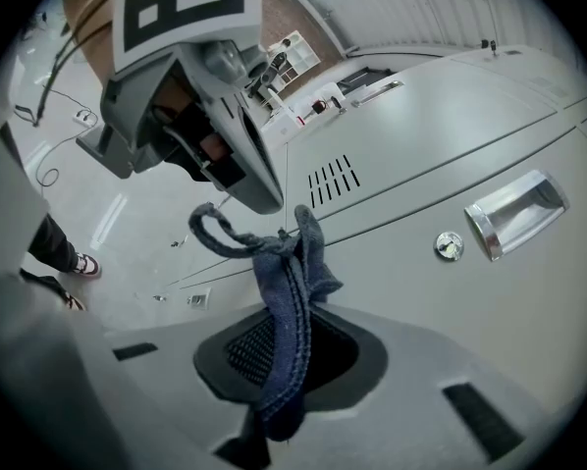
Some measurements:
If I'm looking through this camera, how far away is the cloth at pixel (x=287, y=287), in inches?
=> 3.4 in.
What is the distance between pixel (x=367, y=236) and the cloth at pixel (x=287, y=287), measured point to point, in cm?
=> 7.5 cm.
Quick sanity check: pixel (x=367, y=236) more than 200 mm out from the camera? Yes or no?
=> No.
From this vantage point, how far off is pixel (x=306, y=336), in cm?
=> 7.6 cm.
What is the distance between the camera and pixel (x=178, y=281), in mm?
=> 419 mm.
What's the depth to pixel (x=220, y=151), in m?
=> 0.072 m.
